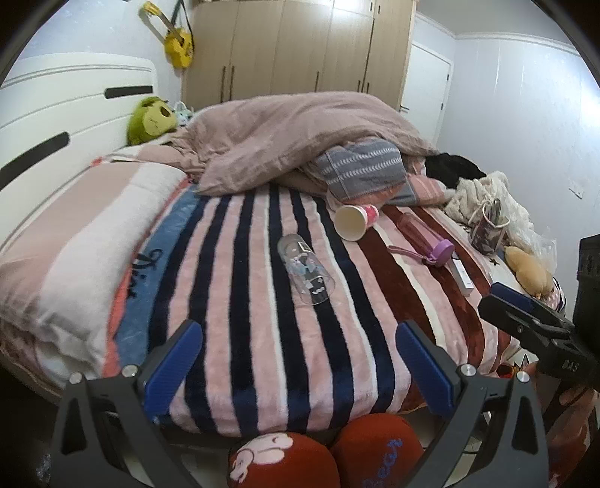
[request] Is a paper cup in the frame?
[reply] yes
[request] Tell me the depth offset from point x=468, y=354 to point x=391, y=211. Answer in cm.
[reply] 37.8
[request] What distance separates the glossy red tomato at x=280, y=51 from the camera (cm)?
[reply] no glossy red tomato in view
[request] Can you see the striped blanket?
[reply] yes
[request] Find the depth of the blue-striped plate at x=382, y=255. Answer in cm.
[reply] not in frame
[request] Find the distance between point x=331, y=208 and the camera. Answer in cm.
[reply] 66.4
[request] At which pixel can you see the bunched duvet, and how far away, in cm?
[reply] x=300, y=139, 63.1 centimetres
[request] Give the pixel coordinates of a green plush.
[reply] x=150, y=118
